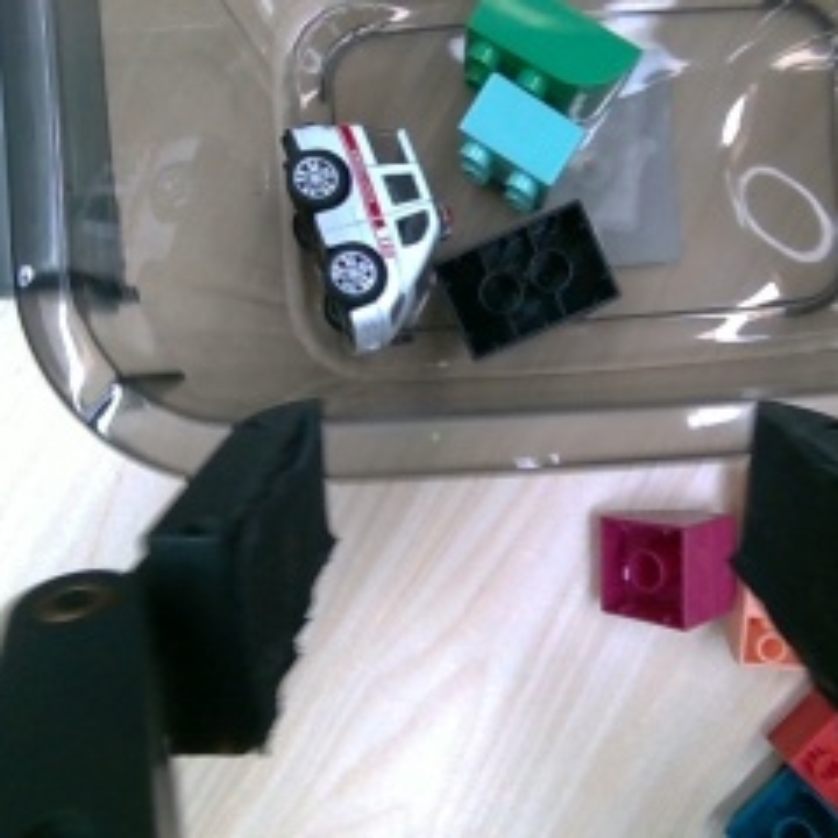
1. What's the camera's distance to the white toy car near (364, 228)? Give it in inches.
8.2 in.
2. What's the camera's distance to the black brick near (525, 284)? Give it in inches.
8.9 in.
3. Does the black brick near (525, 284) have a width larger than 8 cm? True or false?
False.
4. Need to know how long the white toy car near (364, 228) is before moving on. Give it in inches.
2.3 in.
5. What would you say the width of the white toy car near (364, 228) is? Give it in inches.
1.5 in.
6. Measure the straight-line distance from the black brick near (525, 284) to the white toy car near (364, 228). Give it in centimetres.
5.1 cm.
